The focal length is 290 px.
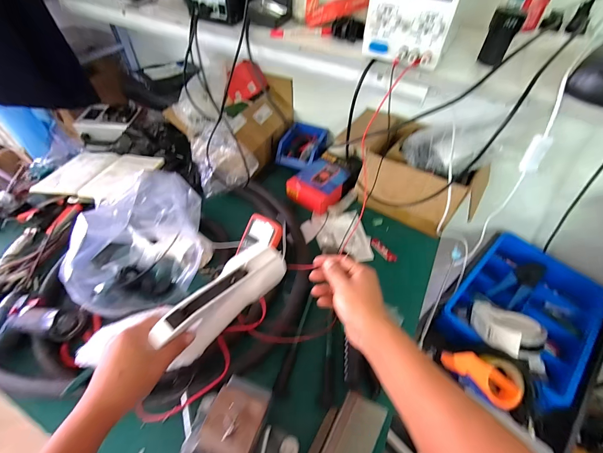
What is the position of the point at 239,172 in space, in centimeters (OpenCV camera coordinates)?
(-18.0, -15.5, 84.5)

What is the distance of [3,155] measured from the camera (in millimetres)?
1744

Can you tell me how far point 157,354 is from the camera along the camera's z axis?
1.140ft

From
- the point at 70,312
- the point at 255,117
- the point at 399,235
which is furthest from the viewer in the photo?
the point at 255,117

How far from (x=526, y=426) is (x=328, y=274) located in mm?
636

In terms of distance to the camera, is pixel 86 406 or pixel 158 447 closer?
pixel 86 406

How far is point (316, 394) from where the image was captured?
55.6cm

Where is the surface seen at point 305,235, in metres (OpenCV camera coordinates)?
(0.010, 0.024, 0.772)

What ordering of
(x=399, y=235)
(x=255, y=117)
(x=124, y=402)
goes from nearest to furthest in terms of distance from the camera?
(x=124, y=402)
(x=399, y=235)
(x=255, y=117)

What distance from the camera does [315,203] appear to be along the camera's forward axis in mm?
816

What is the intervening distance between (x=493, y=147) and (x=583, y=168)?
262mm

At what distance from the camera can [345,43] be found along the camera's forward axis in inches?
22.20

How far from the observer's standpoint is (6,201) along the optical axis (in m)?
0.81

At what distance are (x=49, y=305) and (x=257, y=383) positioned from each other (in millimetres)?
462

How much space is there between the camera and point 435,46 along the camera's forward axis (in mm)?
450

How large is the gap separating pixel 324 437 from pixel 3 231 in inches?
37.94

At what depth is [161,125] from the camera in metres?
0.94

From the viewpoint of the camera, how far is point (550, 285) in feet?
2.91

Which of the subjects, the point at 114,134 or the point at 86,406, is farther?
the point at 114,134

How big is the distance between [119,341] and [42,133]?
0.95m

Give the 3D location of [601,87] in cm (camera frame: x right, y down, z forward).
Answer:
(41.7, -19.4, 40.8)

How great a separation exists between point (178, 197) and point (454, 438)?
670 millimetres

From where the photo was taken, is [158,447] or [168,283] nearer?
[158,447]
